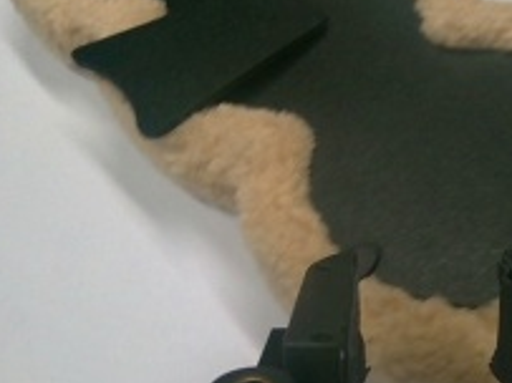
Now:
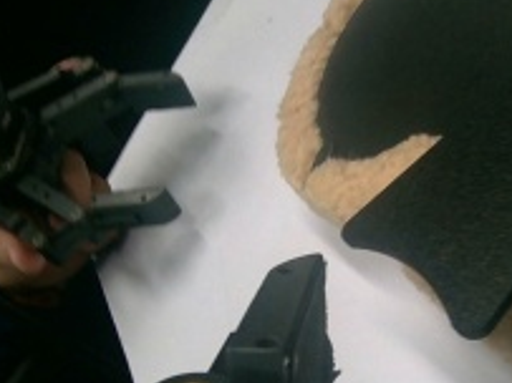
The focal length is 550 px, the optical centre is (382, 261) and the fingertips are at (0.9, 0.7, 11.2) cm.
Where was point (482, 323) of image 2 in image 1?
[158, 129]
